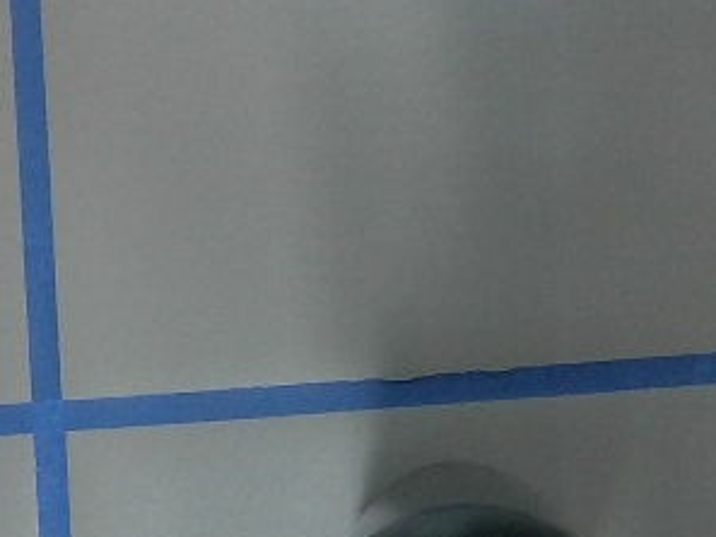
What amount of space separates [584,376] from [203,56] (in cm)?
15.9

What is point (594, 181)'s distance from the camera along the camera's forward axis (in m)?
0.351

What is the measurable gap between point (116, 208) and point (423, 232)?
9.8 cm

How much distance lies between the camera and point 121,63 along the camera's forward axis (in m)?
0.364

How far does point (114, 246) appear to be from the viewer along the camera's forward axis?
36.0 cm

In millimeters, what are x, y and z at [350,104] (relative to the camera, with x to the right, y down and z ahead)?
(-2, -52, 358)

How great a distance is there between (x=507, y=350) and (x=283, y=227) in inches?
3.19

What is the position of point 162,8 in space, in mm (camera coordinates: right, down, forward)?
(-63, -83, 365)

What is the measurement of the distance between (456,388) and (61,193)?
0.141 meters

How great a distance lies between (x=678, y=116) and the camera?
1.151ft

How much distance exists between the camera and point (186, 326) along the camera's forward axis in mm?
356

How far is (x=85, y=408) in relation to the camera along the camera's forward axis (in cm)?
35.6

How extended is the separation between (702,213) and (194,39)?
0.171 metres

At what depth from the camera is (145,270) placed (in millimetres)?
358

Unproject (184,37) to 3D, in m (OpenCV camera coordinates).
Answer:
(-0.056, -0.074, 0.364)

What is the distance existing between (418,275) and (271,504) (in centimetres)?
8.6

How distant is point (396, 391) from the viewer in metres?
0.350

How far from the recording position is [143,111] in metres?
0.363
